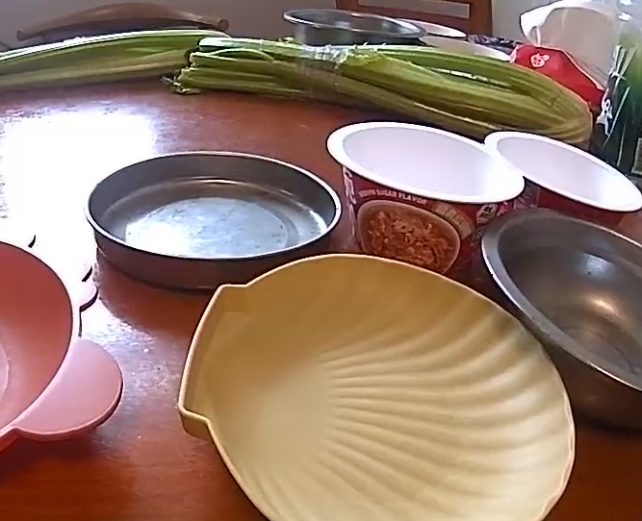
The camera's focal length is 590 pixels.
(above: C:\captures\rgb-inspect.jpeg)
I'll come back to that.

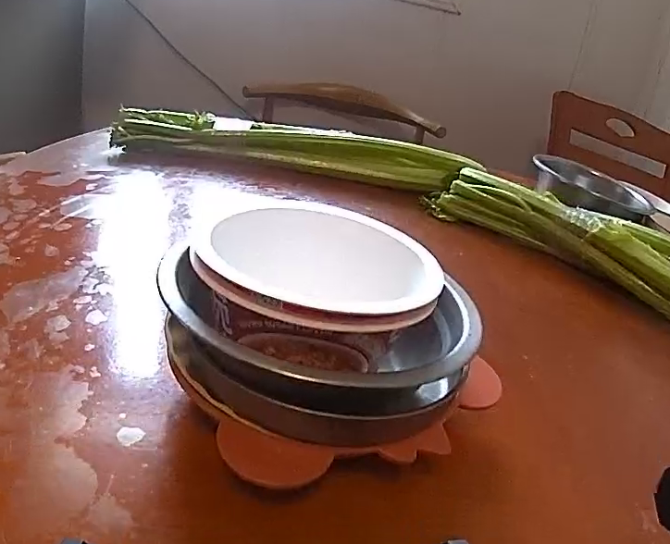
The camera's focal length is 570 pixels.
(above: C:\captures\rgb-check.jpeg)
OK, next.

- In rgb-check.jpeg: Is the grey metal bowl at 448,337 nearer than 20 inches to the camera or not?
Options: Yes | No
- Yes
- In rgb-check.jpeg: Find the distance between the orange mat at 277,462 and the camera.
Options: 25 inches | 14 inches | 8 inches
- 8 inches
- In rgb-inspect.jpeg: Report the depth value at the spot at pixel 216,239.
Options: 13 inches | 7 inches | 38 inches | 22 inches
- 13 inches
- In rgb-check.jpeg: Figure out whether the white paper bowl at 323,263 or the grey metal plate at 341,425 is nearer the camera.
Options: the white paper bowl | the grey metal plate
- the grey metal plate
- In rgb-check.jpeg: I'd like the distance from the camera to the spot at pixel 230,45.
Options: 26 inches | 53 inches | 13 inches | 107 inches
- 53 inches
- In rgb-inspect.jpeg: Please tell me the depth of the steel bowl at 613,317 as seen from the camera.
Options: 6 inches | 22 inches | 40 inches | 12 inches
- 12 inches
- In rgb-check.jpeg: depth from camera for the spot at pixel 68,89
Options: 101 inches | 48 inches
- 48 inches
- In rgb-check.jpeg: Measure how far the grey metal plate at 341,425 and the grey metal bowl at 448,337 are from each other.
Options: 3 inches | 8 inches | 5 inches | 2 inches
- 3 inches
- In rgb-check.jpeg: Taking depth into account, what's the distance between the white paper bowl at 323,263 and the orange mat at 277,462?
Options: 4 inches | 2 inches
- 4 inches
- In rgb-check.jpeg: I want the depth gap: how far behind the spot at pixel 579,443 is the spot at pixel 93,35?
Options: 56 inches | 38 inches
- 38 inches
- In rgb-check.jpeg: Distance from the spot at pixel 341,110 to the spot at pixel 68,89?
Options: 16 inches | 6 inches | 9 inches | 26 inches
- 26 inches
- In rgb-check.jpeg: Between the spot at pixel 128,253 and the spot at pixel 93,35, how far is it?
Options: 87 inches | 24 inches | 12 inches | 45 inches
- 45 inches
